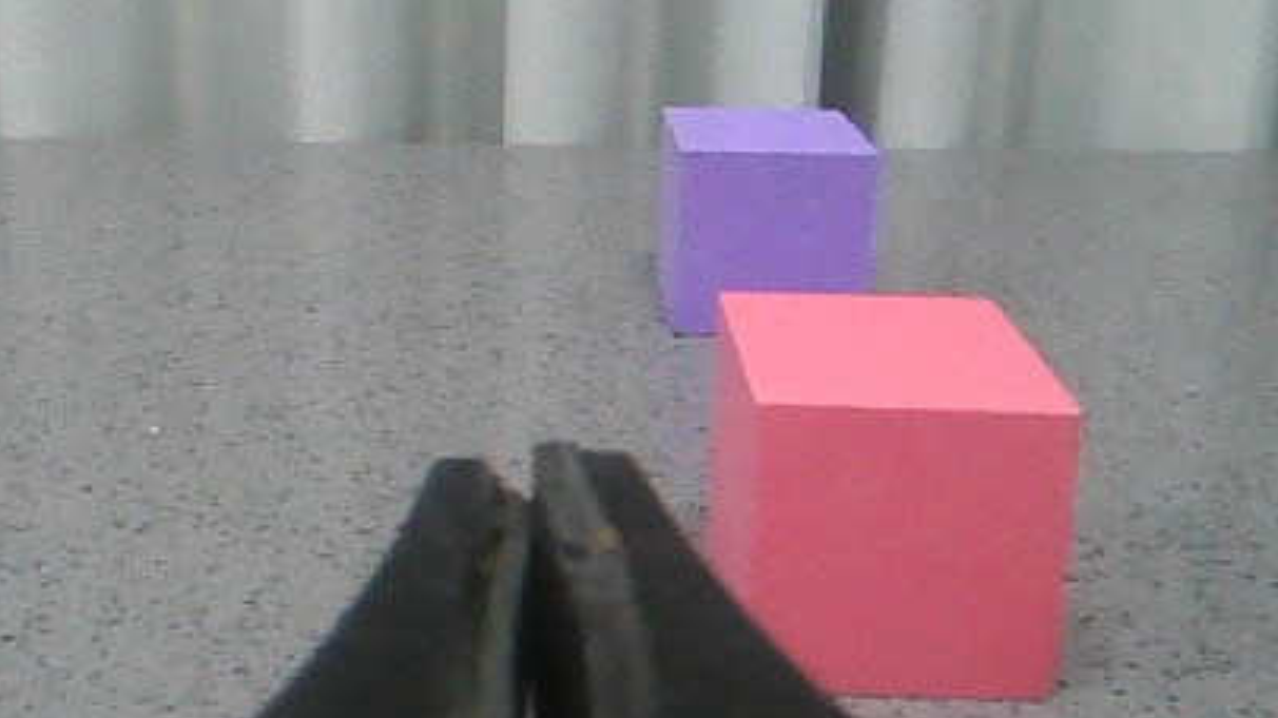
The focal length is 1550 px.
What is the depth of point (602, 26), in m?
0.701
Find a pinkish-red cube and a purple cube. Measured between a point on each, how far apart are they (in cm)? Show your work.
Pinkish-red cube: pixel (896, 434), depth ≈ 28.9 cm
Purple cube: pixel (770, 188), depth ≈ 47.1 cm
Offset in the image plane ≈ 4.9 cm
Depth offset = 47.1 − 28.9 = 18.2 cm
Straight-line distance = √(offset in the image plane² + depth offset²) = √(4.9² + 18.2²) = 18.8 cm
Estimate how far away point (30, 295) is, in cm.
50.7
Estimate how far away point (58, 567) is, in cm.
34.3
